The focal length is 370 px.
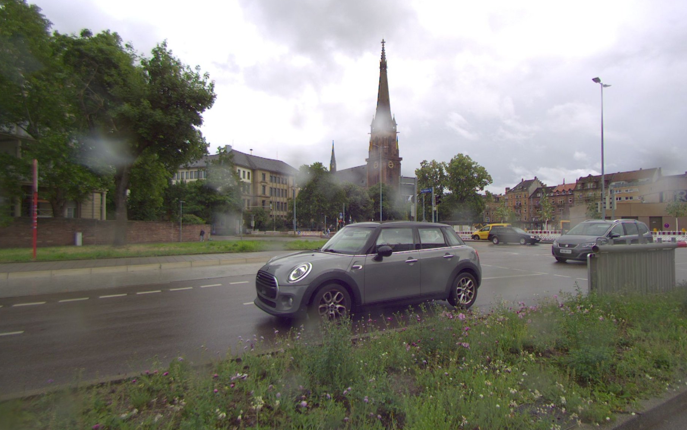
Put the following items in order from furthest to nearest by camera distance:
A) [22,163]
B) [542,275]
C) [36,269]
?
[22,163] → [36,269] → [542,275]

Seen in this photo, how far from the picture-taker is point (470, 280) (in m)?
6.33

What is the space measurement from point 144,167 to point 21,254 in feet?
77.7

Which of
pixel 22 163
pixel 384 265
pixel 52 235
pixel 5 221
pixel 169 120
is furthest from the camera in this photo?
pixel 52 235

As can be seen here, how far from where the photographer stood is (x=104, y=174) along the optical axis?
1155 inches

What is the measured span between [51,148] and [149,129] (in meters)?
15.1

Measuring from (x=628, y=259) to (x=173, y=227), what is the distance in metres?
44.8

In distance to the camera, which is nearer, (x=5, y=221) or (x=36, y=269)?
(x=36, y=269)

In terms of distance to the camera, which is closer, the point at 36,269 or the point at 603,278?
the point at 603,278

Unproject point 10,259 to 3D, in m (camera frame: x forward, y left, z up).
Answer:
(13.17, 11.77, -1.51)

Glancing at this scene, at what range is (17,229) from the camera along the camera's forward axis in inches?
1143

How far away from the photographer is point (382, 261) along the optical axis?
5.47 m

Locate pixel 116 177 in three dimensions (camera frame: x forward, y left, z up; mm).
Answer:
(19191, 11742, 1850)

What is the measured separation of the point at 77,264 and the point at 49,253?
3.43 m

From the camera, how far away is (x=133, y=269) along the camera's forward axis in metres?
12.5

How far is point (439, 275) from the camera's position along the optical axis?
19.7 feet

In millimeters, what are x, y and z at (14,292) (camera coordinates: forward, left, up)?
(8736, 7702, -1742)

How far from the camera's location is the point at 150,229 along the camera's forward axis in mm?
40159

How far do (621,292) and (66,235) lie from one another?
38851 millimetres

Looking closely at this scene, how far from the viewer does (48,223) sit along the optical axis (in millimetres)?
30998

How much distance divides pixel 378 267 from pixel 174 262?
1026 centimetres

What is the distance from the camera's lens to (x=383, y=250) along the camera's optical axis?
18.7ft

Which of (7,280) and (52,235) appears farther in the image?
(52,235)
